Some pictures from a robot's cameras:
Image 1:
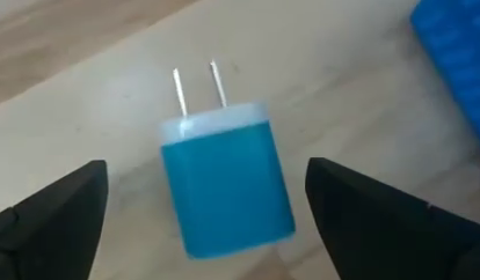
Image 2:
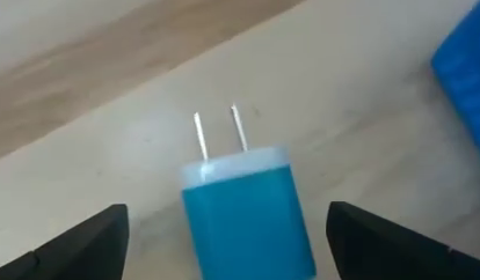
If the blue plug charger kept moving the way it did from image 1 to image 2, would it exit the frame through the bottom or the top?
the bottom
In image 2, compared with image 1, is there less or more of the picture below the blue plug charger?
less
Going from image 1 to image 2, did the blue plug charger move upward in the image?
no
